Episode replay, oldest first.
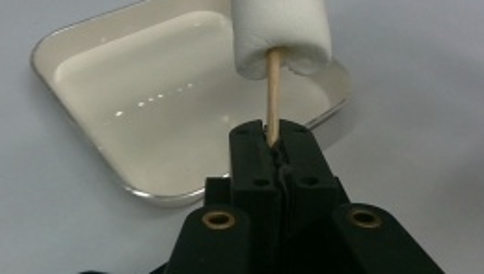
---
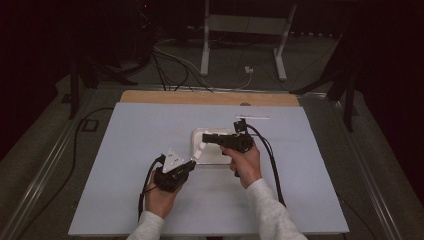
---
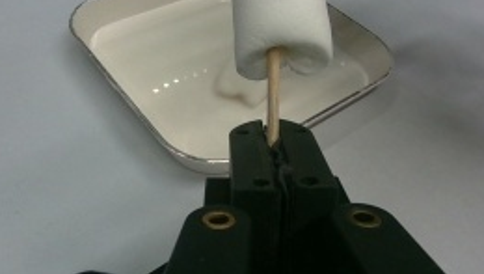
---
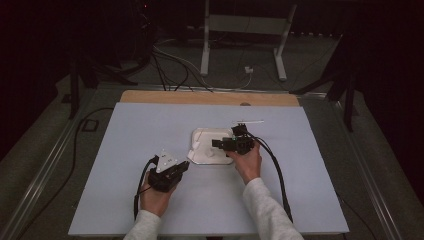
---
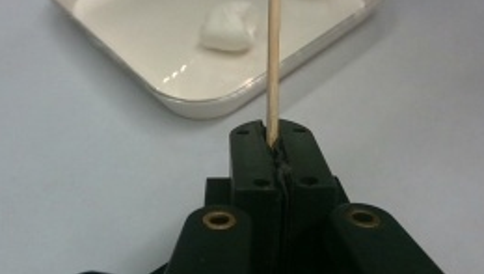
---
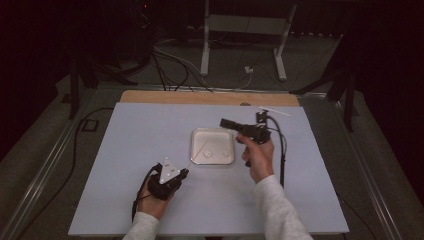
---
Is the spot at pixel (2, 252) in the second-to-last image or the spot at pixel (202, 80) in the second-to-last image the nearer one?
The spot at pixel (2, 252) in the second-to-last image.
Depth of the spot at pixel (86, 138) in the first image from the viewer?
Around 20 cm.
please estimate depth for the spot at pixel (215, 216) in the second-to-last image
Around 7 cm.
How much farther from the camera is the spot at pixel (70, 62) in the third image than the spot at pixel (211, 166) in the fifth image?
6 cm.
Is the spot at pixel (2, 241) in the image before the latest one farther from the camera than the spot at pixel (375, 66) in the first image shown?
No.
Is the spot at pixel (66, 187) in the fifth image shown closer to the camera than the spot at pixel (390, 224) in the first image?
No.
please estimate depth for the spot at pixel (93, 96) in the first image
Around 24 cm.
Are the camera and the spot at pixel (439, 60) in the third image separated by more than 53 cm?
No.
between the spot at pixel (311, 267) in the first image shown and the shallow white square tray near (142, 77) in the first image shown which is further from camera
The shallow white square tray near (142, 77) in the first image shown.
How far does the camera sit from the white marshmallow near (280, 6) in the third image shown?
Around 12 cm.
